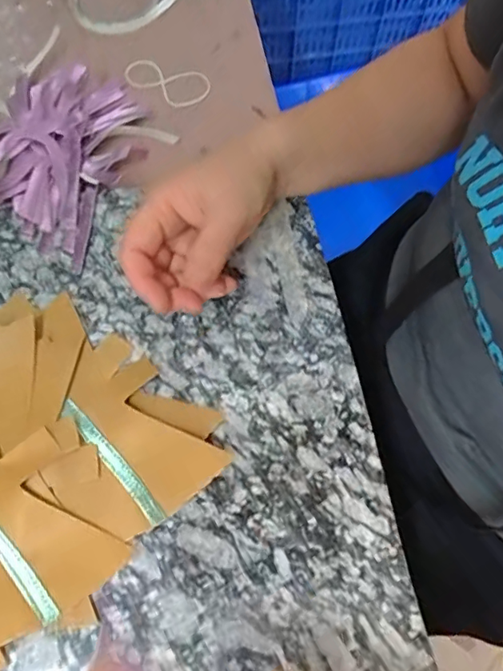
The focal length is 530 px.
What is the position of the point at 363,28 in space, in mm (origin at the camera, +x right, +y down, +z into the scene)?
(239, -656, 1115)

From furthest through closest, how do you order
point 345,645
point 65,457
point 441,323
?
1. point 441,323
2. point 65,457
3. point 345,645

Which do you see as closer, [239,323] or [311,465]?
[311,465]

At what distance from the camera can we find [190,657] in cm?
28.0

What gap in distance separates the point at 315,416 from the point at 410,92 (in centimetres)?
25.1

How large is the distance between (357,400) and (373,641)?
13.3 cm

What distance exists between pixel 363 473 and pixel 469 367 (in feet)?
0.326

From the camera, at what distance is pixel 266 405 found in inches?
13.26

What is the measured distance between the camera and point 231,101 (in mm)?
453

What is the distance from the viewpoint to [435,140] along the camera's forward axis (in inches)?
16.17

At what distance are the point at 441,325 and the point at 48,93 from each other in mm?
363

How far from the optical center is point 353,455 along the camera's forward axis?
32.6 centimetres

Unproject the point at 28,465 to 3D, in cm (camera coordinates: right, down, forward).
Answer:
(-13.0, 7.6, 30.7)

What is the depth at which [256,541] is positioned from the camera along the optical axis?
305 mm

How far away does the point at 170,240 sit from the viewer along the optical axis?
333mm

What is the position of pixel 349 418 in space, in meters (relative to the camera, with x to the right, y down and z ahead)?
(0.061, 0.052, 0.335)

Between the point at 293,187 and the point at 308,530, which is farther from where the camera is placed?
the point at 293,187

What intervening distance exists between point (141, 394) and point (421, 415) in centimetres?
19.7

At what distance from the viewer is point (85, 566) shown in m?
0.291

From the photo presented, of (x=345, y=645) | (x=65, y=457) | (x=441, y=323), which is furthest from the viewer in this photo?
(x=441, y=323)

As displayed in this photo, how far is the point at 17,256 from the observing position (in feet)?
1.236

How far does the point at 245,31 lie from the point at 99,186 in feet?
0.711
